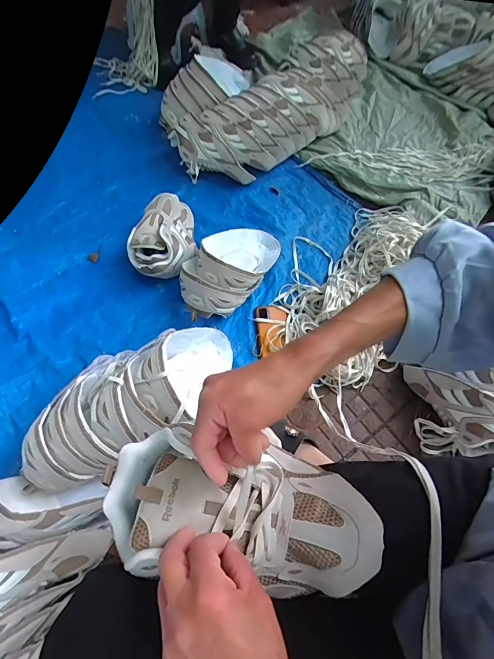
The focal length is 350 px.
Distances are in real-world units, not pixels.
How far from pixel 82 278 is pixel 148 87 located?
837mm

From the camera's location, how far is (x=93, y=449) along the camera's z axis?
0.57m

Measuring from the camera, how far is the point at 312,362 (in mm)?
259

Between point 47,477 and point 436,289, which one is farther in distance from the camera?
point 47,477

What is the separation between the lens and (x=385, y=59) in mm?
1283

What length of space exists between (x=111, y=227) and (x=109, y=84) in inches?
26.50

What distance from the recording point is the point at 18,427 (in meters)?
0.70

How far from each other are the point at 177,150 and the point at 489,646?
117.9 cm

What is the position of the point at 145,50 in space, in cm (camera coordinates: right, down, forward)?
(-35.6, -97.4, 122.3)

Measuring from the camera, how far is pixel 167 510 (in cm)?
29.5

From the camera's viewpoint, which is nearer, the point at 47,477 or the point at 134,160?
the point at 47,477

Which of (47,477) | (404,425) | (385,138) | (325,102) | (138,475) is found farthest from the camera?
(385,138)

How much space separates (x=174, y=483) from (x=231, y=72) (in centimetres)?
131.3

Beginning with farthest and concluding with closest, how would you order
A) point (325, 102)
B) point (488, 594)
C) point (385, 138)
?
point (385, 138)
point (325, 102)
point (488, 594)

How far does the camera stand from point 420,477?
357 mm

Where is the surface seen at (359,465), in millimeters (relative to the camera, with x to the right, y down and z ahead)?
(124, 149, 384)

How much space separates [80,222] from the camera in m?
0.96

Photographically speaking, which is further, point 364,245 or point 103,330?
point 364,245

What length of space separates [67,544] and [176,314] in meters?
0.49

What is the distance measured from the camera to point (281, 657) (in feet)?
0.68

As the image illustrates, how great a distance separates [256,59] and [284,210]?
717 mm

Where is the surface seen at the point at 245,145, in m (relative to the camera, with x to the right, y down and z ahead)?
(-0.005, -0.521, 0.991)

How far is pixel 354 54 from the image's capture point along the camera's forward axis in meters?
1.18
